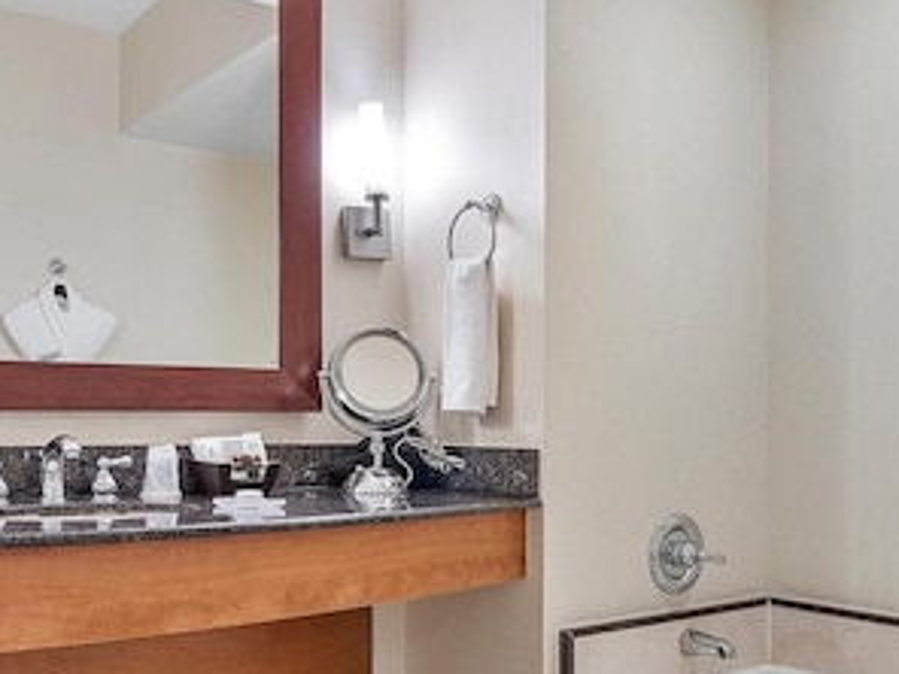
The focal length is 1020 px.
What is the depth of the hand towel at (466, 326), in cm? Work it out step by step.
Opposite edges: (470, 256), (469, 414)
Actual size ≈ 35.7 cm
Apparent size = √((470 − 469)² + (414 − 256)²) = 158 px
Depth = focal length × actual size ÷ apparent size = 1020 × 35.7 ÷ 158 = 230.5 cm
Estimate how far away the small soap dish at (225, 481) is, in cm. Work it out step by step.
Opposite edges: (187, 478), (279, 478)
Actual size ≈ 20.3 cm
Apparent size = 279 − 187 = 92 px
Depth = focal length × actual size ÷ apparent size = 1020 × 20.3 ÷ 92 = 225.1 cm
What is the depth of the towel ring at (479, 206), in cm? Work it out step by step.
Opposite edges: (488, 193), (488, 259)
Actual size ≈ 15.2 cm
Apparent size = 259 − 193 = 66 px
Depth = focal length × actual size ÷ apparent size = 1020 × 15.2 ÷ 66 = 234.9 cm
